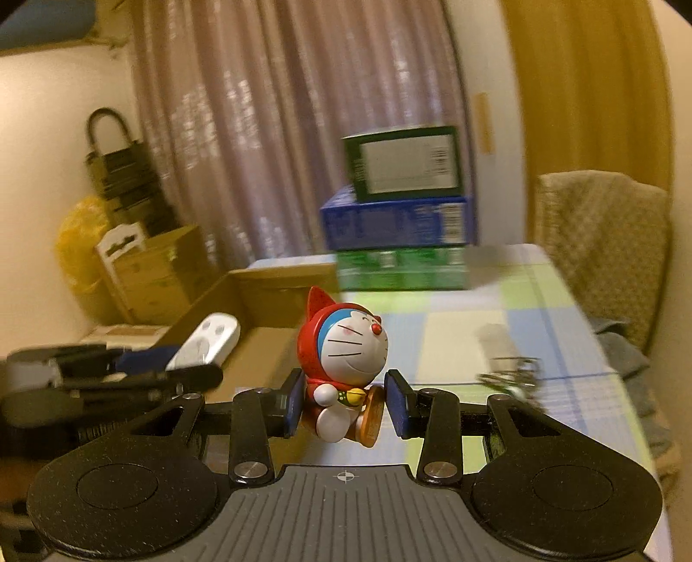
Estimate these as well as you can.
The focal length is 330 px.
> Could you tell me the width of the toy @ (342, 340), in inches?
About 1.3 in.
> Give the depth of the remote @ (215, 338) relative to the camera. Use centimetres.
About 21.6 cm.
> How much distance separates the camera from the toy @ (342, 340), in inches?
About 5.0 in.
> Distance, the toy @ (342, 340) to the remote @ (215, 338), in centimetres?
About 12.6 cm.
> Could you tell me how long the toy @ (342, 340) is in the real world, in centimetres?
About 5.8 cm.
